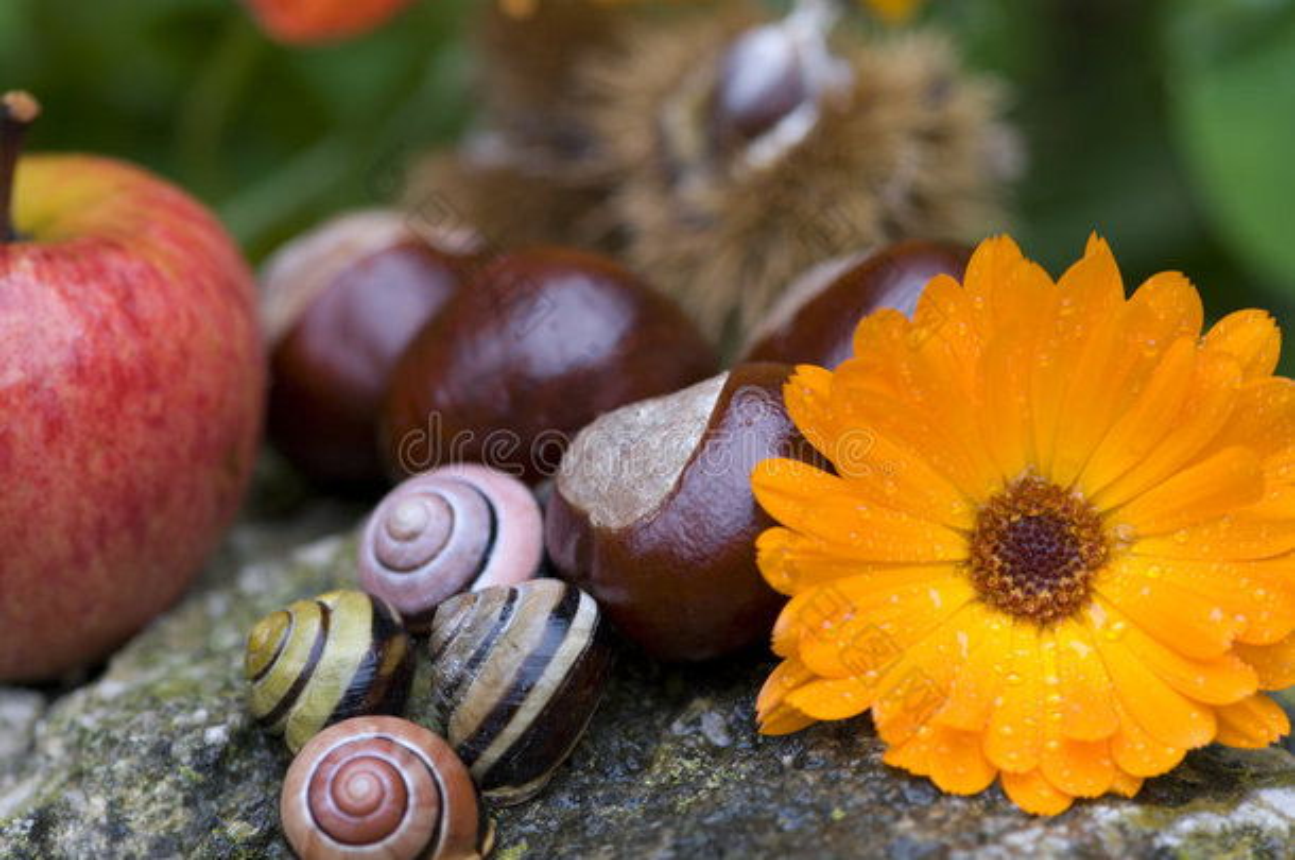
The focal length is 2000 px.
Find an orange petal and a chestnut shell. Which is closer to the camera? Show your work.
Orange petal: pixel (1071, 340), depth ≈ 18.3 cm
Chestnut shell: pixel (536, 364), depth ≈ 21.1 cm
Compare the depths: 18.3 < 21.1
Answer: orange petal
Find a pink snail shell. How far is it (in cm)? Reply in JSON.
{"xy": [449, 538], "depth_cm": 19.7}
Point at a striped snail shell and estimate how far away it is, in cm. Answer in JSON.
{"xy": [516, 680], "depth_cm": 18.3}
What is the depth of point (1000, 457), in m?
0.19
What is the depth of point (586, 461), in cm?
19.5
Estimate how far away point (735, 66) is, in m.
0.26
